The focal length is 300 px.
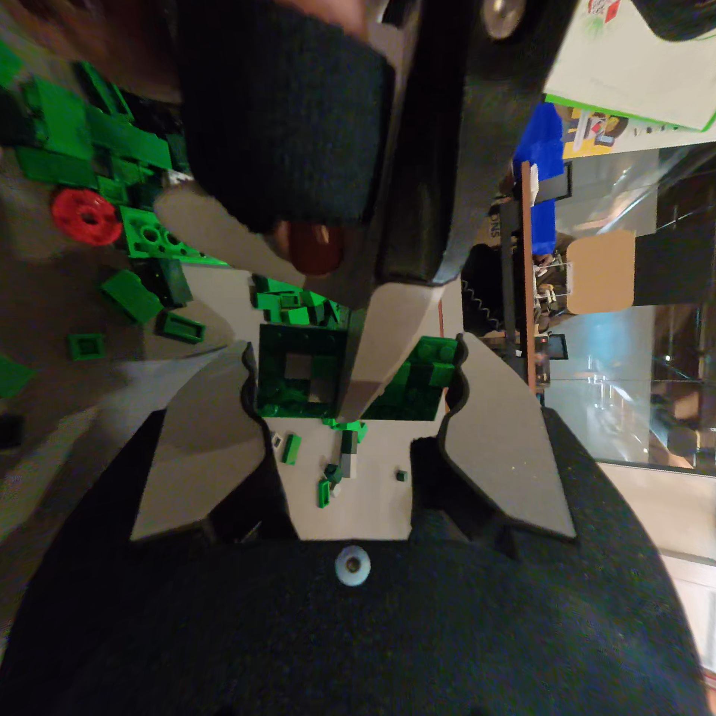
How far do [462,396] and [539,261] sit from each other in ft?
6.273

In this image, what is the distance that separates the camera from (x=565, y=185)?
2148 millimetres

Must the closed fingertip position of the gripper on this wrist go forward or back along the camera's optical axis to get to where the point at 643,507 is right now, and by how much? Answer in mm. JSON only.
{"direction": "forward", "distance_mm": 3100}

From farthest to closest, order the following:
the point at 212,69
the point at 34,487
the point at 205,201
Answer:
the point at 34,487, the point at 205,201, the point at 212,69

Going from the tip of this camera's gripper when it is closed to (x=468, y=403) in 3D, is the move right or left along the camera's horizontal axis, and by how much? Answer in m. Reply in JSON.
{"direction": "right", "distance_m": 0.034}

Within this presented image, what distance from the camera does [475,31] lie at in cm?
3.6

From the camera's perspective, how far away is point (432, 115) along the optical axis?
0.146 feet

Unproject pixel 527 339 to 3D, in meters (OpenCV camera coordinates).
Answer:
(0.856, -0.091, 1.514)

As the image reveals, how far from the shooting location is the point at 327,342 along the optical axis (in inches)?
3.67

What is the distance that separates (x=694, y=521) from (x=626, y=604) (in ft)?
15.797

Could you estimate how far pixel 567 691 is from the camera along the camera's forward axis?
0.038 meters

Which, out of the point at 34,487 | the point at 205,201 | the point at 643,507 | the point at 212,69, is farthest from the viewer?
the point at 643,507

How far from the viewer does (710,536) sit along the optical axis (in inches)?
119.02

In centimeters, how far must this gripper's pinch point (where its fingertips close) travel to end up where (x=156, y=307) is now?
8.0

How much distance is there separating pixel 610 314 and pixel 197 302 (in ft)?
13.196

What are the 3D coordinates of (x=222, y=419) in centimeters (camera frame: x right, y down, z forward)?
(-3.8, 1.7, 8.3)

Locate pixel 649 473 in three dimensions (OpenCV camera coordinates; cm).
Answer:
(306.2, 120.7, 315.2)

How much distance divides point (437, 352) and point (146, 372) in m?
0.104

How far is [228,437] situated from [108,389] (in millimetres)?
55

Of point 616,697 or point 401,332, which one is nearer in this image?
point 616,697

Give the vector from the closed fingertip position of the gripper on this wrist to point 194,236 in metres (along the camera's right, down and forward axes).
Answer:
(-0.034, -0.017, -0.079)

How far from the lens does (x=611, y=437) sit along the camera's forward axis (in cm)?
329.6

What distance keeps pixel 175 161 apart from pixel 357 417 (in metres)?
0.118

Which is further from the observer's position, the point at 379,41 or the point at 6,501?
the point at 6,501

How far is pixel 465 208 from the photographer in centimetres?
4.9

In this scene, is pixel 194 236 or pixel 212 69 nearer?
pixel 212 69

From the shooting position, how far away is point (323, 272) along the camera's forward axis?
0.217 feet
